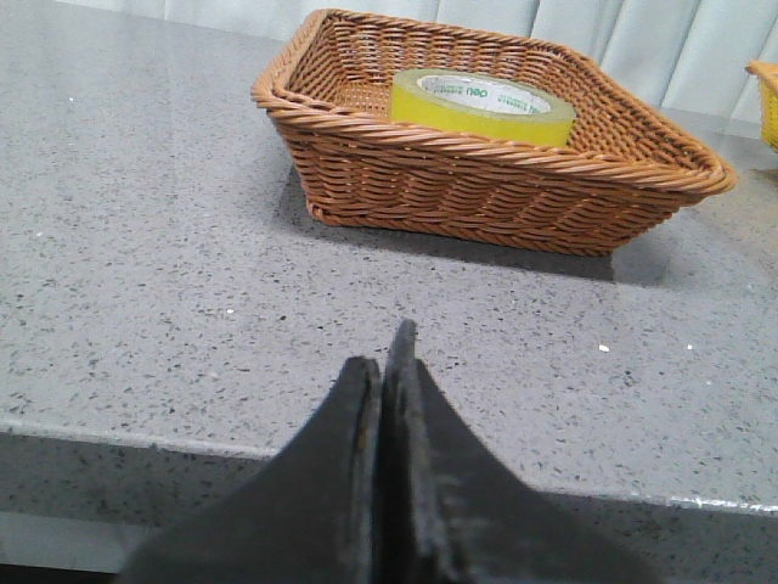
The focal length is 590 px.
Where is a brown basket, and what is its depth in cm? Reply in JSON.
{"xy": [486, 195], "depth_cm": 29.0}
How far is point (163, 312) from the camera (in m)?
0.231
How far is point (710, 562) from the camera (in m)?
0.202
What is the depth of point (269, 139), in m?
0.416
